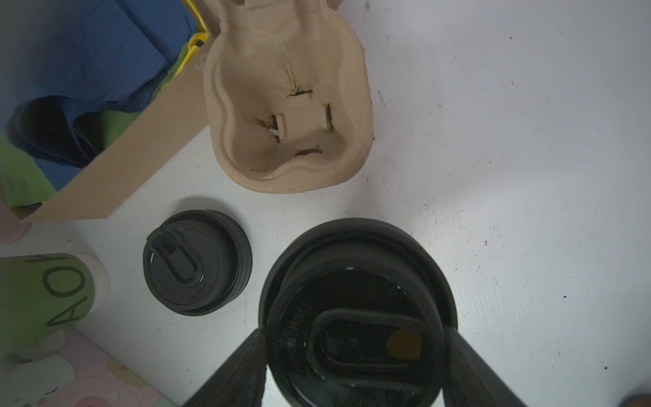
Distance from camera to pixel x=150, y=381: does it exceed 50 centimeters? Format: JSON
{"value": false}
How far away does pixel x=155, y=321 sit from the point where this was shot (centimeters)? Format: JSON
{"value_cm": 22.9}
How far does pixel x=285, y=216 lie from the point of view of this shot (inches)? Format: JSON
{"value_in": 8.5}
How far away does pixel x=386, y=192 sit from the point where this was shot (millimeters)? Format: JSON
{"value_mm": 206}
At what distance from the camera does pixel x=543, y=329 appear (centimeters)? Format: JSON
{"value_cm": 19.4}
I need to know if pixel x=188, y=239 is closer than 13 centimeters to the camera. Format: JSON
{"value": false}
